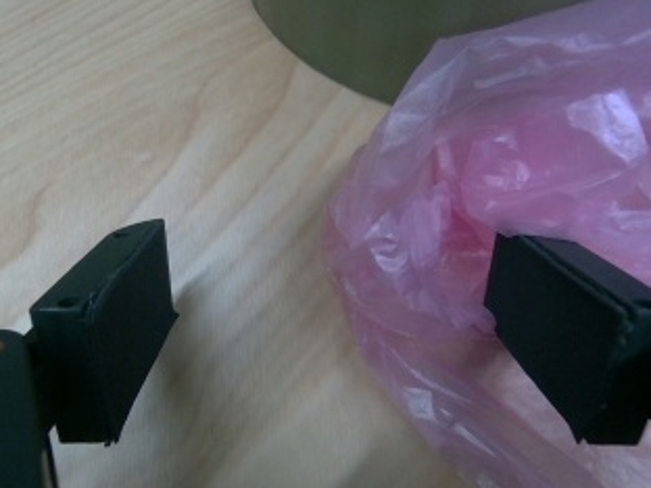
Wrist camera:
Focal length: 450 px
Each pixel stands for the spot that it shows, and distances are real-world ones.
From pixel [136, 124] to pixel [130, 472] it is 89 millimeters.
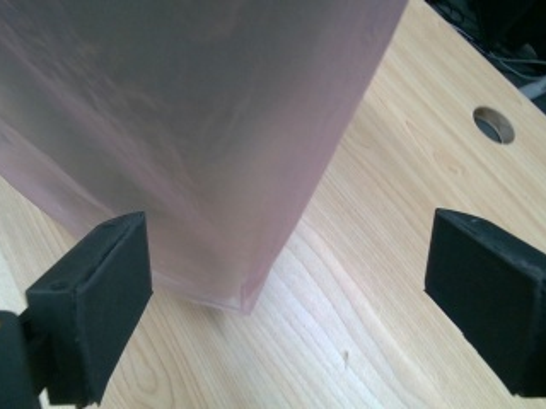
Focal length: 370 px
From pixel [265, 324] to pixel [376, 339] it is 75 millimeters.
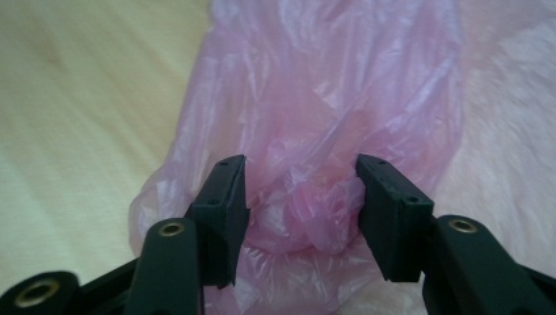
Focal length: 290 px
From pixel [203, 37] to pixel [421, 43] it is 109 millimeters.
